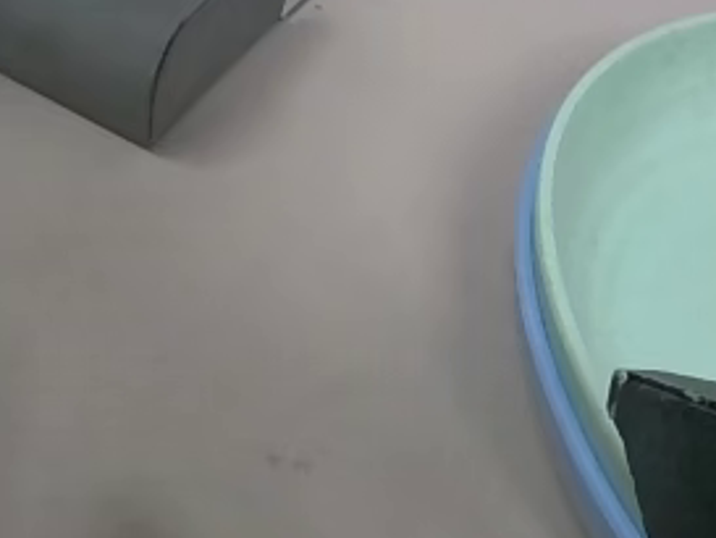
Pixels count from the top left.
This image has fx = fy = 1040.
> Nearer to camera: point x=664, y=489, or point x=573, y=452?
point x=664, y=489
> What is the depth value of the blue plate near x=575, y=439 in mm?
143
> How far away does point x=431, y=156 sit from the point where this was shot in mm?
206
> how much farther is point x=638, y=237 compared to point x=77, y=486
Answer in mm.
55
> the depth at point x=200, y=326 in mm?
165
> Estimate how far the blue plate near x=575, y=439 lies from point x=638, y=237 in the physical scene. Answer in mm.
62
